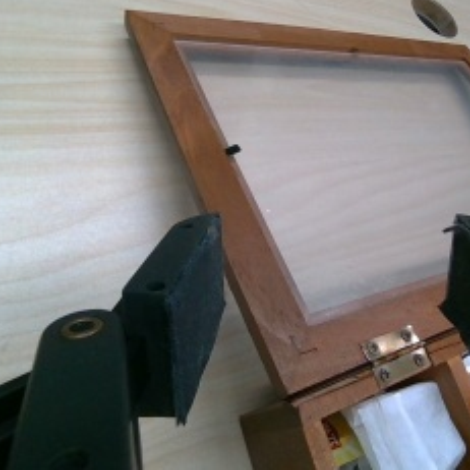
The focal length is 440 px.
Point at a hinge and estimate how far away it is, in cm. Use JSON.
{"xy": [395, 350], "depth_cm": 15.1}
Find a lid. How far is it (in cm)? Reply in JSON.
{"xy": [357, 137], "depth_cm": 26.7}
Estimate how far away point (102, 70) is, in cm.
20.9
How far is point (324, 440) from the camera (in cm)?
12.6
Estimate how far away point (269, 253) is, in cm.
15.8
